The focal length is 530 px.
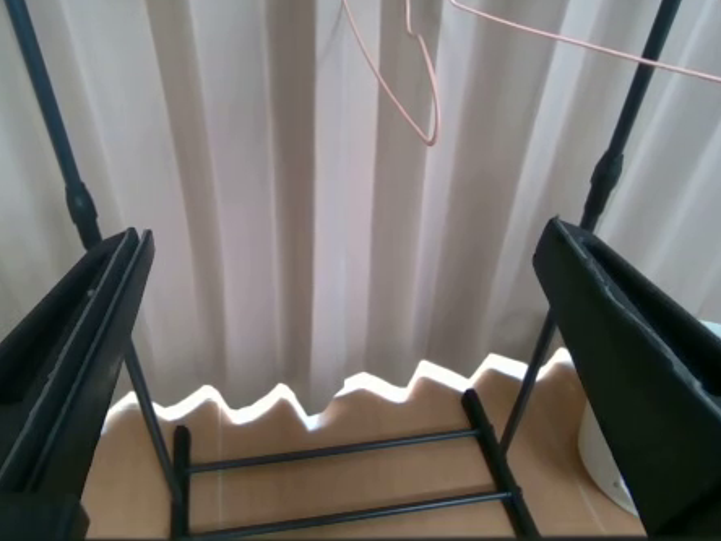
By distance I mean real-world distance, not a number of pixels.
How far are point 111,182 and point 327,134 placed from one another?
389 millimetres

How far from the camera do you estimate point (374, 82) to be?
94.5 centimetres

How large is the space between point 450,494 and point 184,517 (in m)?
0.609

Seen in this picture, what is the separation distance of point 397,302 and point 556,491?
575 millimetres

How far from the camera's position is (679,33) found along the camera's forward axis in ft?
3.114

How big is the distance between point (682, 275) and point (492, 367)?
20.49 inches

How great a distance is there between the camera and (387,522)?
121.3 cm

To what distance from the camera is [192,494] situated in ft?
4.019

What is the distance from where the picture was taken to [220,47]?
2.613 ft

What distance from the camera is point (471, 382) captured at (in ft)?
4.962

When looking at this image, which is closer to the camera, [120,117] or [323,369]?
[120,117]

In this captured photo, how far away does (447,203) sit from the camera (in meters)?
1.149

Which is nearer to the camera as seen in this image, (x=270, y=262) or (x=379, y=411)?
(x=270, y=262)

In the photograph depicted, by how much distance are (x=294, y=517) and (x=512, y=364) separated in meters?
0.730

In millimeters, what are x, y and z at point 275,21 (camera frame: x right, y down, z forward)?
(-133, -384, 809)

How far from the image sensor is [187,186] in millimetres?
973

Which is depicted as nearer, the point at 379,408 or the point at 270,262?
the point at 270,262

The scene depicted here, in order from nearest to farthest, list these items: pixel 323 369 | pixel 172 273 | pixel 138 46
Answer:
1. pixel 138 46
2. pixel 172 273
3. pixel 323 369

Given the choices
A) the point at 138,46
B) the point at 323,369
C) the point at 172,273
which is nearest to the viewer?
the point at 138,46

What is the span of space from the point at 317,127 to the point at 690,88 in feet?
2.364

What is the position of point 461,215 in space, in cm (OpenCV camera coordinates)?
(21.2, -12.0, 117.5)

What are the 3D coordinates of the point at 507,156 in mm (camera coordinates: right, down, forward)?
(275, -218, 1052)

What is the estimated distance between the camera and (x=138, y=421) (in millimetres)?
1362
